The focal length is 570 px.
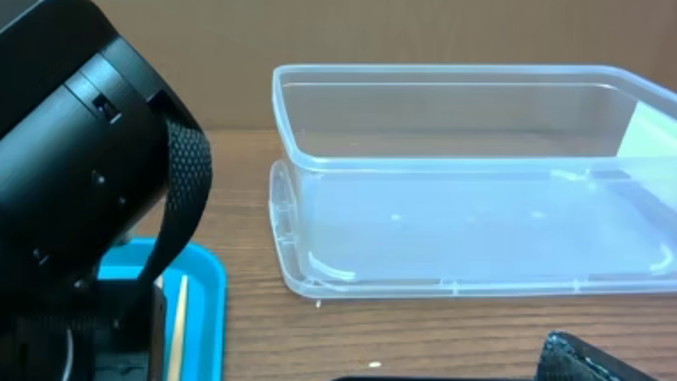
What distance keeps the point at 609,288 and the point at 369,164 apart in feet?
0.666

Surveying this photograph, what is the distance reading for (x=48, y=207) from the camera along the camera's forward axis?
0.128m

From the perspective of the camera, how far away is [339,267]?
399 mm

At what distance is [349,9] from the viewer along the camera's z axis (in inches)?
22.95

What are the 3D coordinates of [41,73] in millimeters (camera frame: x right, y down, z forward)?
(-70, -28, 125)

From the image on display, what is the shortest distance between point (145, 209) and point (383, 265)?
0.268 meters

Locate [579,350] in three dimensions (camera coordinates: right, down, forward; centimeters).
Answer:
(3.5, 2.3, 9.1)

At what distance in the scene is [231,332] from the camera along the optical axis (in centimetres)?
35.9

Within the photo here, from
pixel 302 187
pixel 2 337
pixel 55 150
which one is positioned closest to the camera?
pixel 55 150

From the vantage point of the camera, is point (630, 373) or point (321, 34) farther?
point (321, 34)

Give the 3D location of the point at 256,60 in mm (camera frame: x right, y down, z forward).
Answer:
(-87, -137, 595)

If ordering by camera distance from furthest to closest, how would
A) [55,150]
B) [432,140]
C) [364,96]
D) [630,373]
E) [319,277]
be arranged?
[432,140]
[364,96]
[319,277]
[55,150]
[630,373]

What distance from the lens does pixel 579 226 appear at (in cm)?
40.9

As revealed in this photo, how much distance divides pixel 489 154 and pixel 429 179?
208 mm

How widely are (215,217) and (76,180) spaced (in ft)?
1.127

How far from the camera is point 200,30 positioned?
56.9cm

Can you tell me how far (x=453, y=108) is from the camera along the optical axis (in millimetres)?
528

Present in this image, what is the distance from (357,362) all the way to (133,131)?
250 mm

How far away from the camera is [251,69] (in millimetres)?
599

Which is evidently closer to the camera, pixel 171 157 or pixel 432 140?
pixel 171 157

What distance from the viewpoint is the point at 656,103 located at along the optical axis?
1.618ft

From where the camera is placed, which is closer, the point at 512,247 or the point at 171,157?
the point at 171,157

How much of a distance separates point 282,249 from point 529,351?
6.98 inches
